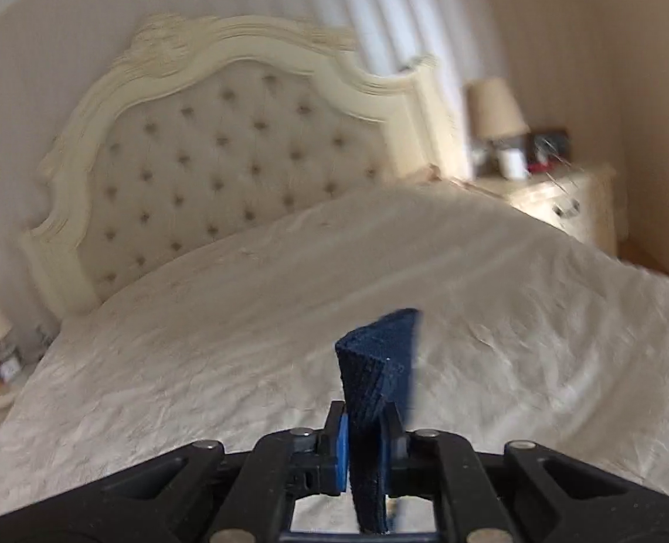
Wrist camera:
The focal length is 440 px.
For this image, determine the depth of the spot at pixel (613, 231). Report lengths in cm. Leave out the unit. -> 161.2
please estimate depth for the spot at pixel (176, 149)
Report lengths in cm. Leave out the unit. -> 155.0
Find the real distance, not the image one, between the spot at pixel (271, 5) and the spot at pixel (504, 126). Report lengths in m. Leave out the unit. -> 1.047
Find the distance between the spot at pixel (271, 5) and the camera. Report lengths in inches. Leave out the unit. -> 58.3
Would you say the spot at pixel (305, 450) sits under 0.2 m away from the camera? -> yes
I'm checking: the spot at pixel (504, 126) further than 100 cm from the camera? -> yes
